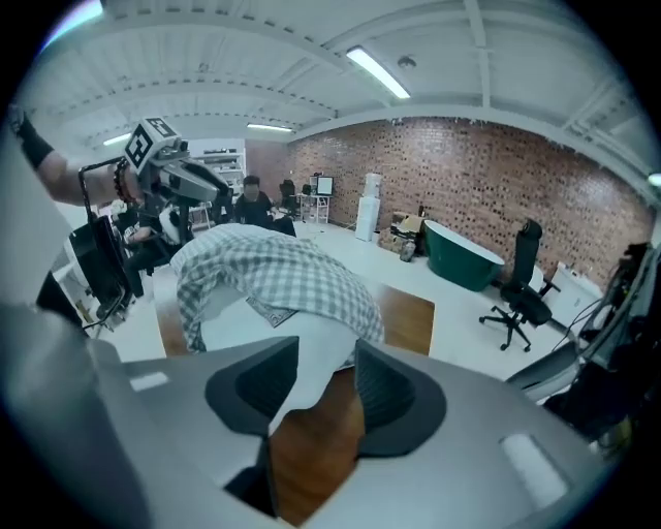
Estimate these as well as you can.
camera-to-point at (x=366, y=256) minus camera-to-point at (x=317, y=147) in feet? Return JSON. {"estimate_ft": -4.1}
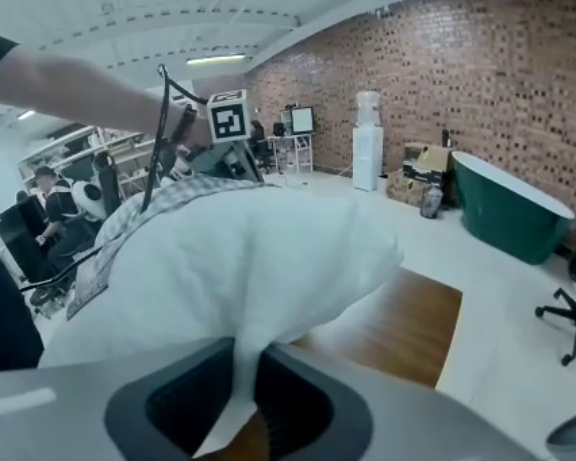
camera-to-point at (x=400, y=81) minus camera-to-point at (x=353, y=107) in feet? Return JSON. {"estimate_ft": -2.2}
